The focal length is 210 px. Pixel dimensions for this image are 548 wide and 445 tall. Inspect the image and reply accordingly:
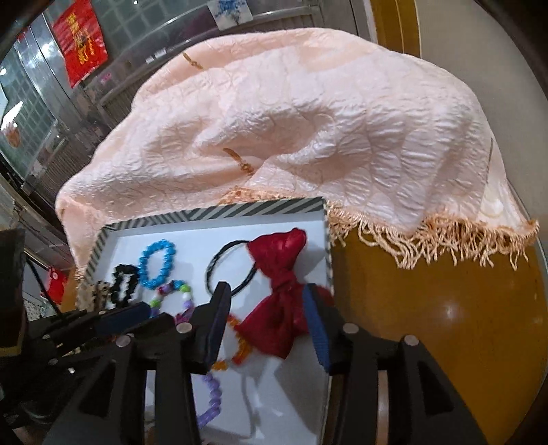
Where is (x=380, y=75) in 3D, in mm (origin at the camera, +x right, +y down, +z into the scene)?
(93, -127, 114)

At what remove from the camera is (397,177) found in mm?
149

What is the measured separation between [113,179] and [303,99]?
0.258 m

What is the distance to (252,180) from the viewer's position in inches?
9.54

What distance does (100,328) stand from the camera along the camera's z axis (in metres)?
0.116

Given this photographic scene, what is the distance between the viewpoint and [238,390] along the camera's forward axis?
5.59 inches

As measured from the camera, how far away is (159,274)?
8.64 inches

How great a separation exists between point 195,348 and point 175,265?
0.580ft

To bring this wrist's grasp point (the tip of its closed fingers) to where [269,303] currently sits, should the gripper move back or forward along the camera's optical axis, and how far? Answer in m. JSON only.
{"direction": "forward", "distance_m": 0.033}

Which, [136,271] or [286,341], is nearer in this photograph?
[286,341]

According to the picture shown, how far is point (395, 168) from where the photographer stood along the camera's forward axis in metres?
0.144

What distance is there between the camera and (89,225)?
0.940 ft

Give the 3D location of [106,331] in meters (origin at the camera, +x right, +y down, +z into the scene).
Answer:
(-0.129, 0.080, 0.120)

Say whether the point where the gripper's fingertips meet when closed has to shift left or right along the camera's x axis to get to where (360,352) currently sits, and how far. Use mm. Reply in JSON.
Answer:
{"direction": "right", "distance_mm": 33}

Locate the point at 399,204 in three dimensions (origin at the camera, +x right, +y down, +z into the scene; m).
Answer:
(0.123, -0.027, 0.163)

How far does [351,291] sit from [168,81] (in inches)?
19.05

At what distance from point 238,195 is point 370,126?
0.159 meters

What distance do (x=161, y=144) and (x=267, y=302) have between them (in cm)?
22.1

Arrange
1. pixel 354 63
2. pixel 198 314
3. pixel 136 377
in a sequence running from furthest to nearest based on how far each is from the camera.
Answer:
pixel 354 63
pixel 198 314
pixel 136 377

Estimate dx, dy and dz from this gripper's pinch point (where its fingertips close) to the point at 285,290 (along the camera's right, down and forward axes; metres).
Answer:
(0.015, 0.008, 0.032)

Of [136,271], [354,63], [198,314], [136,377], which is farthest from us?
[136,271]

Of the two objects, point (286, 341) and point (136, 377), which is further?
point (286, 341)

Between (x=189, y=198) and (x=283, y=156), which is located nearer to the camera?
(x=283, y=156)

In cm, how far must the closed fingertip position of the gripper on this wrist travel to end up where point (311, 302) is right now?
3.6

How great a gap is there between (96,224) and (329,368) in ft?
1.362

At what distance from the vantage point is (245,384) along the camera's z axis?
0.472 ft

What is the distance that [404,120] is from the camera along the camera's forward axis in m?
0.109
